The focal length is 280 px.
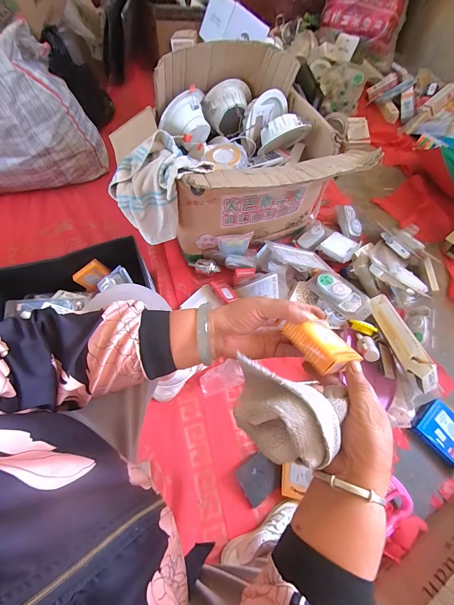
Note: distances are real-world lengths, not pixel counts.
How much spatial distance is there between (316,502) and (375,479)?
0.190ft

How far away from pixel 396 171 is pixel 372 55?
2.478 ft

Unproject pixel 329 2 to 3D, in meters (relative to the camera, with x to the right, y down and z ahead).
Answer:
(0.507, -1.487, 1.367)

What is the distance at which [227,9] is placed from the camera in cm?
82.2

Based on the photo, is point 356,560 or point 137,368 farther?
point 137,368

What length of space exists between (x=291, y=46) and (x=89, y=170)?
1054 mm

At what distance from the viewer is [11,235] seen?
1.036m

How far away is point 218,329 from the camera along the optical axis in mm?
320

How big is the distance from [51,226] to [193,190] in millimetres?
680

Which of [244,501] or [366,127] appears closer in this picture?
[244,501]

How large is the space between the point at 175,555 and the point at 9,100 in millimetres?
1178

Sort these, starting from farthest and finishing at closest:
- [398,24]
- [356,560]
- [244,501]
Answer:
[398,24] → [244,501] → [356,560]

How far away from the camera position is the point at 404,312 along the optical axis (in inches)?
35.92

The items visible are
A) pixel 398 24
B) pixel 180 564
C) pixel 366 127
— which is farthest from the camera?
pixel 398 24

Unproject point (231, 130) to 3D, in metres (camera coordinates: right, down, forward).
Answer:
(0.015, -0.553, 0.886)

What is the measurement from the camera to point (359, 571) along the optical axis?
0.217 m

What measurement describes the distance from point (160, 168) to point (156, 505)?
62.8 cm

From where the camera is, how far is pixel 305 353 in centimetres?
29.3

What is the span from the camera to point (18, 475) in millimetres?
188

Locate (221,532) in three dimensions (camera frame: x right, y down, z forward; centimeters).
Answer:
(-1.3, 54.3, 65.1)

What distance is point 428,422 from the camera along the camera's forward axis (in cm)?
76.1

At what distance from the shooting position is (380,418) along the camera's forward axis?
0.878 ft

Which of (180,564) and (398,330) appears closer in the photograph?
(180,564)
